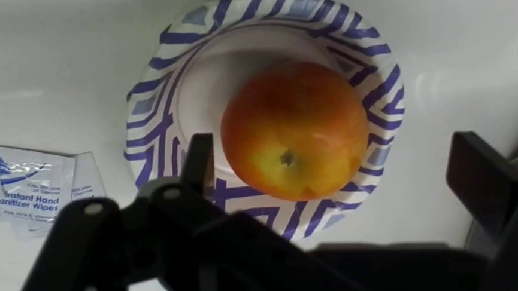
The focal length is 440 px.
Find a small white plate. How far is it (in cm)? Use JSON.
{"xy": [145, 106], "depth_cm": 20.4}
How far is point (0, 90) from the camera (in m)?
0.23
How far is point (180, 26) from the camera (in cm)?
19.6
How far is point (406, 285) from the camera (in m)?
0.09
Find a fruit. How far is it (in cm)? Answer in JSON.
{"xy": [295, 131], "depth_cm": 20.4}
